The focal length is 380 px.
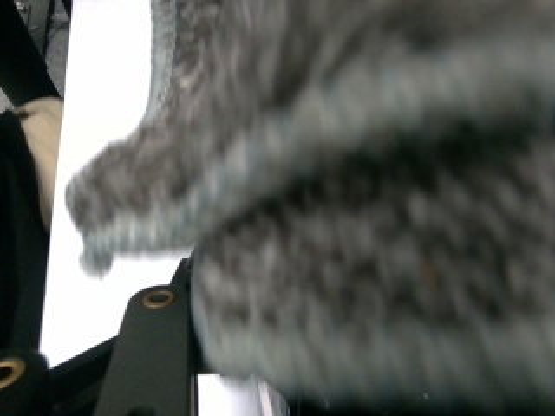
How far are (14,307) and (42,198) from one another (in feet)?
0.28

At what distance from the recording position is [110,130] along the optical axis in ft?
0.52

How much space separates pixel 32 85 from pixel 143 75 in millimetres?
358

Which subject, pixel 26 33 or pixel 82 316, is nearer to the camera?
pixel 82 316

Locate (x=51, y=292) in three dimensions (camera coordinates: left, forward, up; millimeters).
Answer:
(82, 133, -30)

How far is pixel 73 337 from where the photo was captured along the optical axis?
12.7cm

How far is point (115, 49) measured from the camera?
0.577 ft

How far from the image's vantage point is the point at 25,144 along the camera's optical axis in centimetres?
27.3

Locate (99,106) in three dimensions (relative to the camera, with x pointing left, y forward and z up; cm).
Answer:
(7.8, 16.4, 4.5)

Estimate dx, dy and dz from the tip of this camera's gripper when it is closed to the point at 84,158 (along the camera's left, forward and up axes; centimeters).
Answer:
(8.6, 4.1, 2.7)

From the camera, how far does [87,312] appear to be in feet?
0.42

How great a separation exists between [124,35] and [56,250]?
10.7 centimetres

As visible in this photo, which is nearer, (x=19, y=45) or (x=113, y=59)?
(x=113, y=59)

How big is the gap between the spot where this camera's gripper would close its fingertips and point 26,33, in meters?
0.44

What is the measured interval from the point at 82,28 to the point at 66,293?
131 mm

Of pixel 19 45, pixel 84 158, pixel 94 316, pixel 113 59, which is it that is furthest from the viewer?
pixel 19 45

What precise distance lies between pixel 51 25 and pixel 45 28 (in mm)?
40

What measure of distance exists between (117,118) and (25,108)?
198 millimetres

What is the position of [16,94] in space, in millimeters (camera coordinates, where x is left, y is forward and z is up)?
(309, 436, 135)

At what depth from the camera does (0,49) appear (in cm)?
38.4

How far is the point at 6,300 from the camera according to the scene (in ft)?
0.66

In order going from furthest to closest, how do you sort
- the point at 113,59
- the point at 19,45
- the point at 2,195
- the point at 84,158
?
1. the point at 19,45
2. the point at 2,195
3. the point at 113,59
4. the point at 84,158

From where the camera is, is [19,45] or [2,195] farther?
[19,45]

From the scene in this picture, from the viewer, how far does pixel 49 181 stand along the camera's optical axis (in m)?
0.26

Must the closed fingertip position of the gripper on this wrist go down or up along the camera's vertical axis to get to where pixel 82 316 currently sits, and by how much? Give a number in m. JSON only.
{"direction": "down", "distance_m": 0.031}

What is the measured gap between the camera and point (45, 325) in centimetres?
12.9
